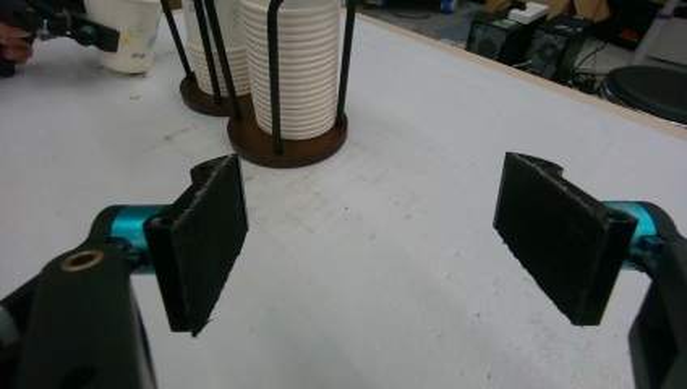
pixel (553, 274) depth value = 8.6 centimeters
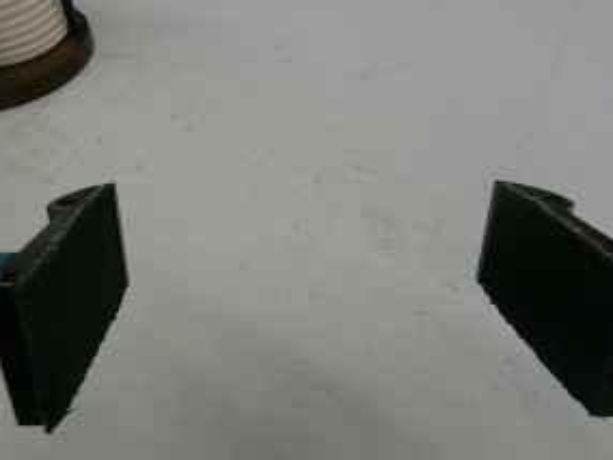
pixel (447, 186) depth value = 20.3 centimeters
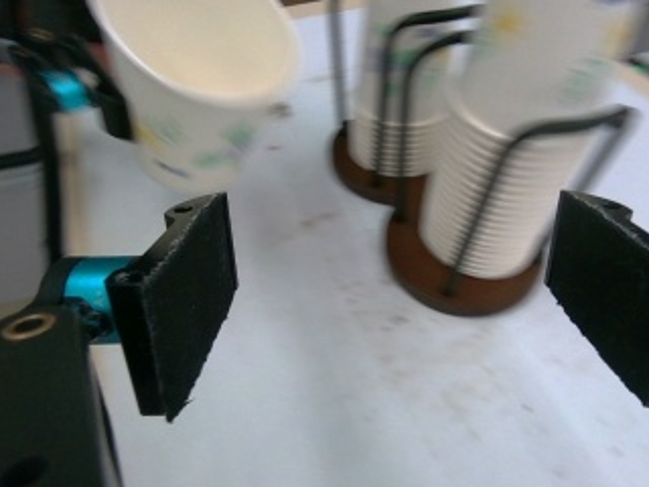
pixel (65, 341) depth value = 6.5 centimeters
